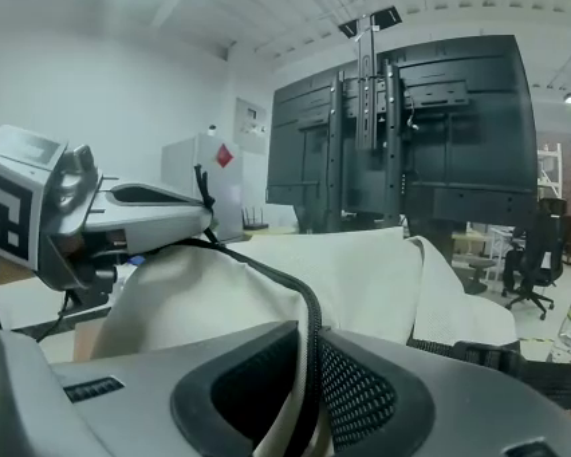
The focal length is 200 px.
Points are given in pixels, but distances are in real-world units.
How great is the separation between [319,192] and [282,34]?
2.753m

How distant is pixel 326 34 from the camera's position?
2093mm

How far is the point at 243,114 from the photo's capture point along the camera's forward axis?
8.306 ft

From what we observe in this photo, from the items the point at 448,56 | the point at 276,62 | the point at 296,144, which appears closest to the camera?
the point at 448,56

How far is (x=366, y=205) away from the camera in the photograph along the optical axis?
81.4cm

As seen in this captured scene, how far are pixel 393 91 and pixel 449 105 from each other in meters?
0.207

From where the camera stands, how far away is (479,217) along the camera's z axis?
1.719 feet

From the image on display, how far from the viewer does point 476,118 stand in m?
0.502

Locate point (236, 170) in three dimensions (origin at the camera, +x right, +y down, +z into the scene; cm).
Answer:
(-52.0, -60.2, 208.0)

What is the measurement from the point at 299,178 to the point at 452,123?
785 mm

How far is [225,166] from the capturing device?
1942mm

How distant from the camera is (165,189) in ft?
0.683

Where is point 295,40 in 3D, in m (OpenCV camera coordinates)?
(0.083, -2.695, 2.279)

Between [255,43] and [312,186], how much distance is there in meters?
2.843

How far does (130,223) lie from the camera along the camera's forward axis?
0.491ft

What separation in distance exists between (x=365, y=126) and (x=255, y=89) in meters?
2.597

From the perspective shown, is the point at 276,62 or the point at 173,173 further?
the point at 276,62

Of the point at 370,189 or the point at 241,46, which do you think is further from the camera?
the point at 241,46

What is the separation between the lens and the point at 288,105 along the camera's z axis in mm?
1173

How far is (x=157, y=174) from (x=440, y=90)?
2508 millimetres

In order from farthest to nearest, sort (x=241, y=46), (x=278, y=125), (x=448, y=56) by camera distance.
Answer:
(x=241, y=46), (x=278, y=125), (x=448, y=56)

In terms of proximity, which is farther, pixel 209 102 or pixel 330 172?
pixel 209 102

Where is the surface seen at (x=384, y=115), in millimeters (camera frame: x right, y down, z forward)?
(377, -440, 670)
